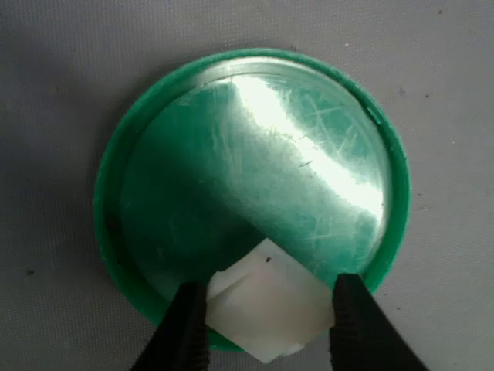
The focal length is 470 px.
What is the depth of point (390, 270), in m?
0.150
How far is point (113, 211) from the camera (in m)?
0.129
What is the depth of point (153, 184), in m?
0.129
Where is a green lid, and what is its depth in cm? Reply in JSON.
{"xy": [255, 155], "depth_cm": 13.0}
